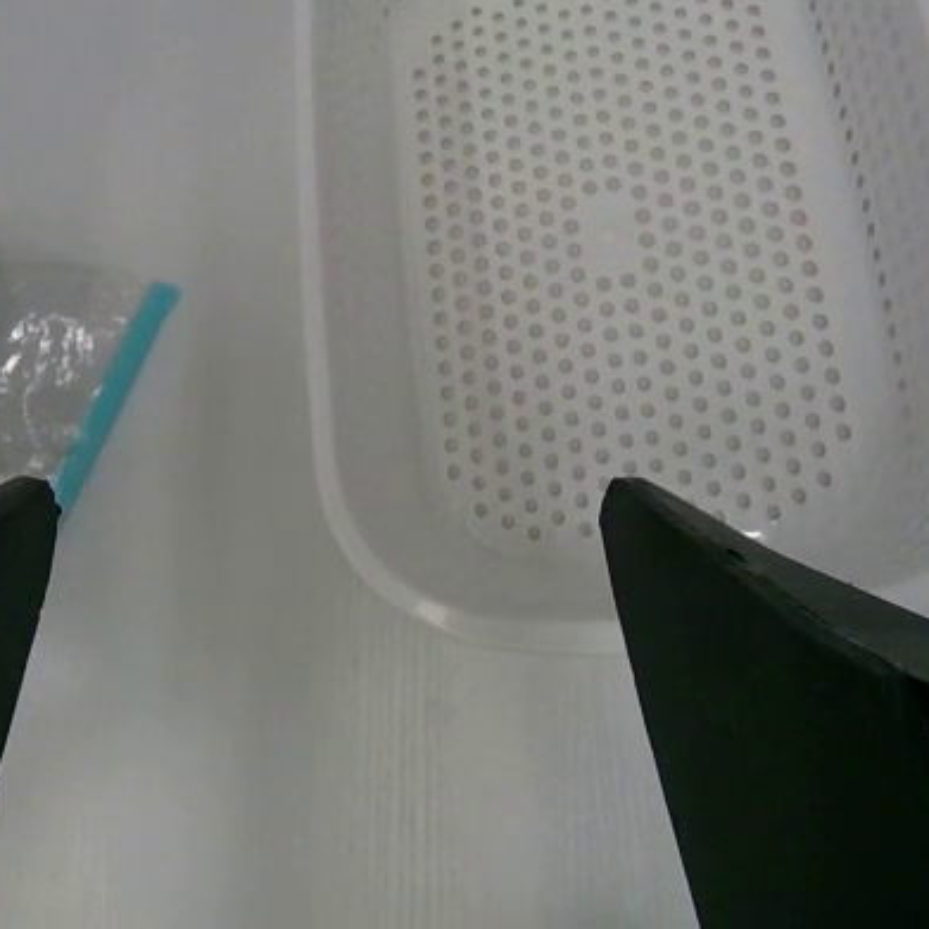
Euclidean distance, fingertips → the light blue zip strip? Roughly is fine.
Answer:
Roughly 344 mm
